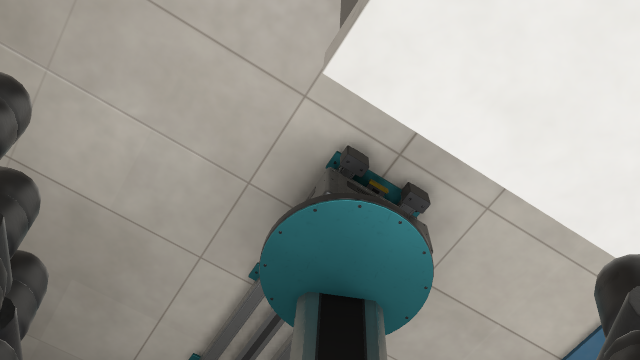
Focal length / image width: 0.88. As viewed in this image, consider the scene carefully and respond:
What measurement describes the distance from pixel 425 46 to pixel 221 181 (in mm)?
1118

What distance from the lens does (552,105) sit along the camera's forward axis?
1.840 feet

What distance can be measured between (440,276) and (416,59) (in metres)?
1.25

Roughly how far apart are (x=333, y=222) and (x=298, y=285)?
0.674 feet

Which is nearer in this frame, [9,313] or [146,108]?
[9,313]

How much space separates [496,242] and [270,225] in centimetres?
65.6

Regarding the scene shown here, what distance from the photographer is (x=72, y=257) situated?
172.2 cm

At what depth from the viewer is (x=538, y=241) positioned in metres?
1.63

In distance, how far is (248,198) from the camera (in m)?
1.61

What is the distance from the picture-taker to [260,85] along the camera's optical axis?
1.46 metres

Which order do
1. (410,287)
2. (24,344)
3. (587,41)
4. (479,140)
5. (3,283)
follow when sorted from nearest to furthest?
1. (3,283)
2. (587,41)
3. (479,140)
4. (410,287)
5. (24,344)

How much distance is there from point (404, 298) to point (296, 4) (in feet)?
2.54

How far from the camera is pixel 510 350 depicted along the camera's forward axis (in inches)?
71.46

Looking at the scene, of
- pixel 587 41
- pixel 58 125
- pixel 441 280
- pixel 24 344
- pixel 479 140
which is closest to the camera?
pixel 587 41

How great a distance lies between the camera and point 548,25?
0.53 m

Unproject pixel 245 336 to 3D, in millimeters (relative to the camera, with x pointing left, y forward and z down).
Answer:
(242, 1834, 508)

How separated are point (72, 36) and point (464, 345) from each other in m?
1.46

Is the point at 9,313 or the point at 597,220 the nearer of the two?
the point at 9,313

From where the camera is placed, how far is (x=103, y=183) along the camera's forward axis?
63.12 inches

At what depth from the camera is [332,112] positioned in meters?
1.48

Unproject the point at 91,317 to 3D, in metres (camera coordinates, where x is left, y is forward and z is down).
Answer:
(0.737, 1.825, 0.444)

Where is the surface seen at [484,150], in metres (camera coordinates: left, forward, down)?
(-0.170, 0.585, -0.031)
